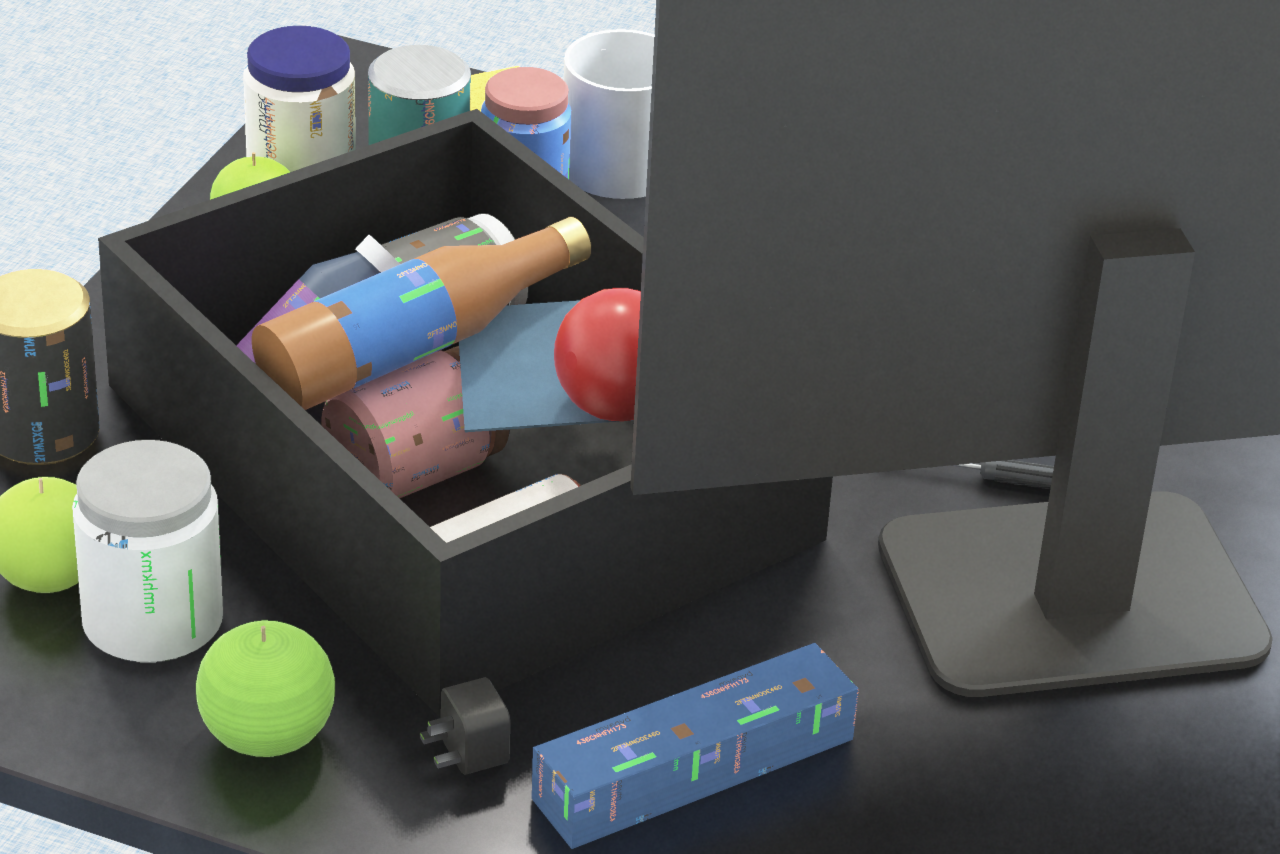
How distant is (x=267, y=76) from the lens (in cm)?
221.6

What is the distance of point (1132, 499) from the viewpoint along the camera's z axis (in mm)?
1882

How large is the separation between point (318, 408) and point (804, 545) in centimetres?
34.7

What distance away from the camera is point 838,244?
5.754ft

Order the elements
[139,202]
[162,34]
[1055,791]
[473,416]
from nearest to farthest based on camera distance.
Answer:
[1055,791]
[473,416]
[139,202]
[162,34]

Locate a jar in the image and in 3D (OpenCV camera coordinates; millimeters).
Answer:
[148,551], at (-288, 73, 1815)

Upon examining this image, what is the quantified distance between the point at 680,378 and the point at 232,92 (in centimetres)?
241.2

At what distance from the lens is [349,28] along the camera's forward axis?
4.25m

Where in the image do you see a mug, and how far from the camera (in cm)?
[610,111], 226.6 cm

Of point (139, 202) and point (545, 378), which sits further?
point (139, 202)

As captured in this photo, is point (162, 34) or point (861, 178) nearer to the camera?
point (861, 178)

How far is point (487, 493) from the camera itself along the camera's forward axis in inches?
79.35

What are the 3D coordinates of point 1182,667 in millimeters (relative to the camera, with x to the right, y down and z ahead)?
(333, 148, 1900)

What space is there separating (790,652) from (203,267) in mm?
508

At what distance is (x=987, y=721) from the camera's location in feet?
6.12

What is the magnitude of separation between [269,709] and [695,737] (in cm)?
24.4

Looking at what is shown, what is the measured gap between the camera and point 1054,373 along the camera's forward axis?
1.84 m

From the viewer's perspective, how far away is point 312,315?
192.3cm

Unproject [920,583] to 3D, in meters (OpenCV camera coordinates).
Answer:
(0.177, 0.099, 1.951)
